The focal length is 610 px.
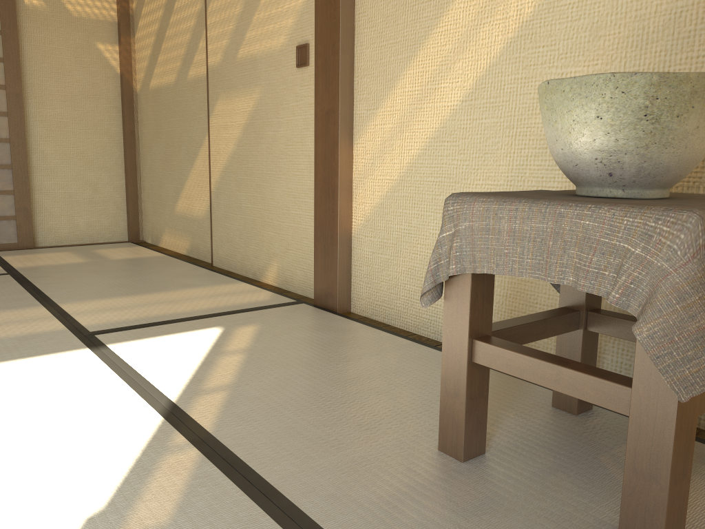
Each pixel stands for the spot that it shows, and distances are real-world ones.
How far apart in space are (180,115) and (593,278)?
363 cm

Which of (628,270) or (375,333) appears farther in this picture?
(375,333)

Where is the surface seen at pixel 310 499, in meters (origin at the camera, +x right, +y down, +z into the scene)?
(-0.08, 0.46, 1.20)

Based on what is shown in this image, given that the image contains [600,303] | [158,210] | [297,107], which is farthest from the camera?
[158,210]

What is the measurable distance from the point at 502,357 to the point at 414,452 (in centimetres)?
33

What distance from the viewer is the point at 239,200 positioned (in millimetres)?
3519

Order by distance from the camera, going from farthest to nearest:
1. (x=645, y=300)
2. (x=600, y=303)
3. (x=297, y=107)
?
1. (x=297, y=107)
2. (x=600, y=303)
3. (x=645, y=300)

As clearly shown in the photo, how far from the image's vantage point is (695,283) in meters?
0.92

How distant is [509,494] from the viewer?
1.23 metres

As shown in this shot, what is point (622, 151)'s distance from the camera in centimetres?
112

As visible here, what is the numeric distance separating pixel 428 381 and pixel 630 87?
1.06 m

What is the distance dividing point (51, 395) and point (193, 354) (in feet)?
1.59

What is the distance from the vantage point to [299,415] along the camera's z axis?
1.60 meters

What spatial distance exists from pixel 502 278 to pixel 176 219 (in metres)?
2.94

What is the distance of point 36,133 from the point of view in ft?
14.7

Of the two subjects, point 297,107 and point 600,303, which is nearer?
point 600,303

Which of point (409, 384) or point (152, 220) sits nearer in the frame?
point (409, 384)

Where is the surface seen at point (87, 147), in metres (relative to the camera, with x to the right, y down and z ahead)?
(-2.03, -0.90, 4.69)

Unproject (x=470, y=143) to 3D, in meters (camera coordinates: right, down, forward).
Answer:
(0.41, -0.42, 2.10)

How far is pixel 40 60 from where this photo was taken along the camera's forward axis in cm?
442

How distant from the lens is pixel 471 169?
2103 millimetres

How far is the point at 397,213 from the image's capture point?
7.97 ft

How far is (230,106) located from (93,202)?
1880 millimetres
